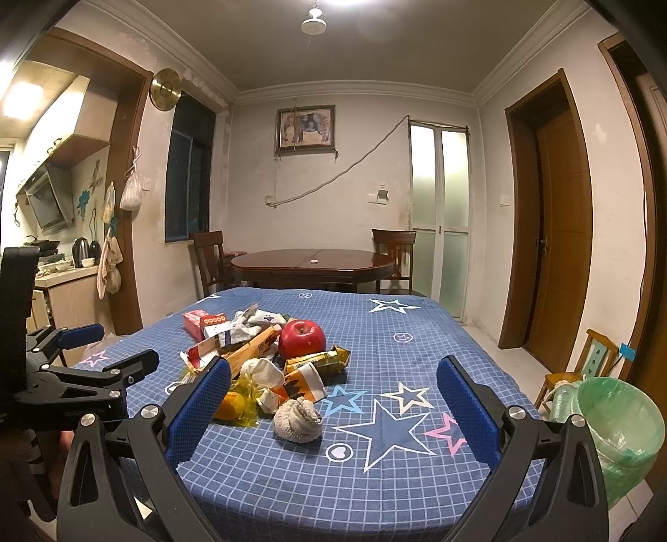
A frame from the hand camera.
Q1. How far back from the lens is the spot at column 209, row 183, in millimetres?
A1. The camera is 2112 mm from the spot at column 209, row 183.

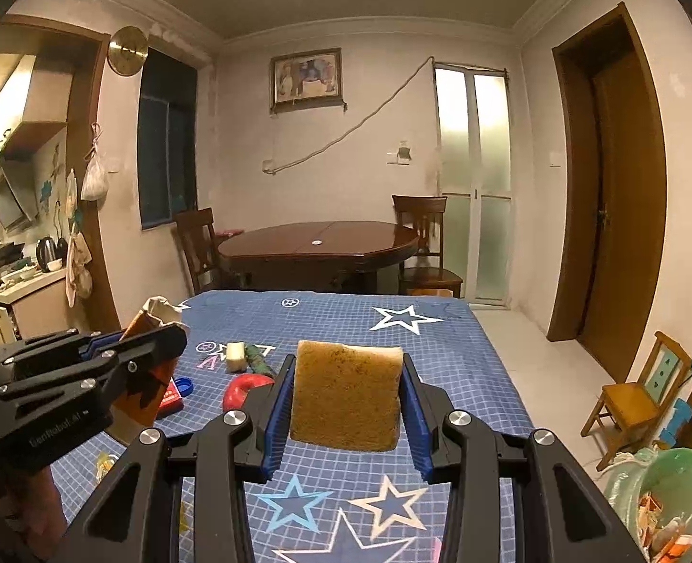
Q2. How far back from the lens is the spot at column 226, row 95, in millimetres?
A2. The camera is 1989 mm from the spot at column 226, row 95.

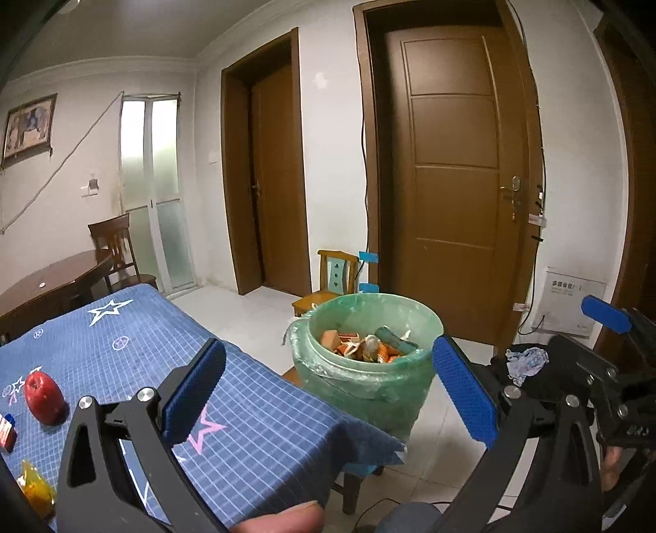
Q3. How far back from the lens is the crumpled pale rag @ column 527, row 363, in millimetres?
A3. The camera is 836 mm from the crumpled pale rag @ column 527, row 363.

